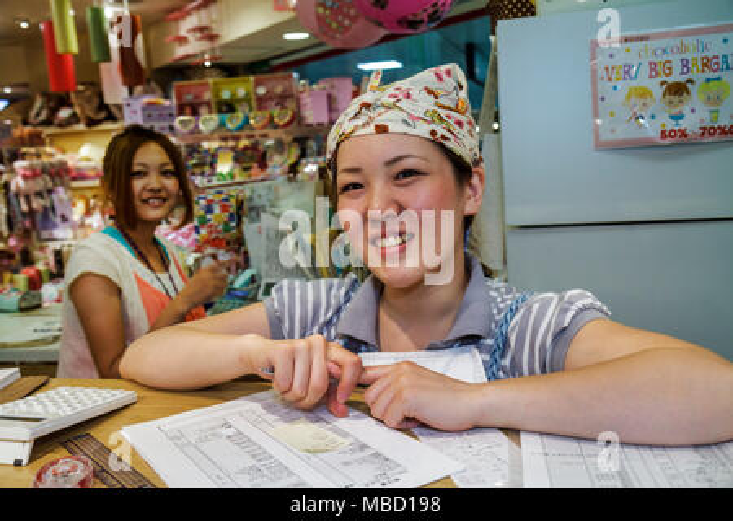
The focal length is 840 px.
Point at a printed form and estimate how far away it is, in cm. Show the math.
Pixel: (282, 450)
Endpoints: (122, 433), (461, 466)
Span in the image = √((461 − 122)² + (466 − 433)²) = 341 px
Actual span ≈ 30.4 cm
Depth = focal length × actual span / span in the image = 840 × 30.4 / 341 = 74.9 cm
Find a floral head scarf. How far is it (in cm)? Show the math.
Pixel: (414, 113)
Endpoints: (339, 116), (469, 109)
Span in the image = √((469 − 339)² + (116 − 109)²) = 130 px
Actual span ≈ 15.2 cm
Depth = focal length × actual span / span in the image = 840 × 15.2 / 130 = 98.2 cm
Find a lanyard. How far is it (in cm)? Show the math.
Pixel: (150, 266)
Endpoints: (121, 227), (176, 293)
Span in the image = √((176 − 121)² + (293 − 227)²) = 86 px
Actual span ≈ 17.0 cm
Depth = focal length × actual span / span in the image = 840 × 17.0 / 86 = 166.0 cm
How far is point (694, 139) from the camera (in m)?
1.437
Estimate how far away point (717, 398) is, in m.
0.744
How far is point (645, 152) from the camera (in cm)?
147.5
